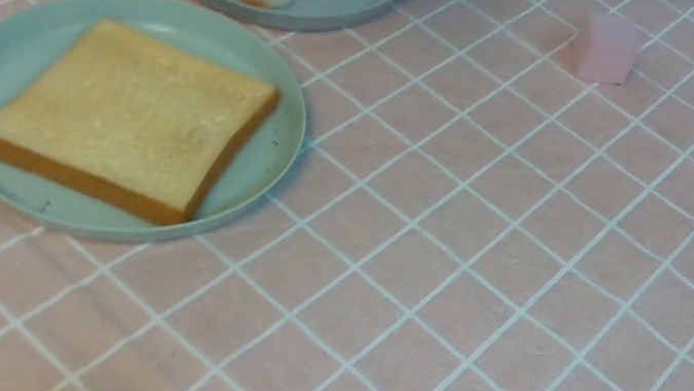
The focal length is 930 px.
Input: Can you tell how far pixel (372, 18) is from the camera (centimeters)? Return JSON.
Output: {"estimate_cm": 71.6}
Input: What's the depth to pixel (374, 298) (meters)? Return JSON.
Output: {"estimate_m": 0.526}
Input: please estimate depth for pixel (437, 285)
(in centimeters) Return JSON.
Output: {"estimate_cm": 54.2}
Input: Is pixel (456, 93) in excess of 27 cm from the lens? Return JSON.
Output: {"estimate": true}
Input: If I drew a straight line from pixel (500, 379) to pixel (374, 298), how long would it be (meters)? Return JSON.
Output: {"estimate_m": 0.084}
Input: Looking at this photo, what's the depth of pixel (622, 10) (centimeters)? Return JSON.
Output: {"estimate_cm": 78.0}
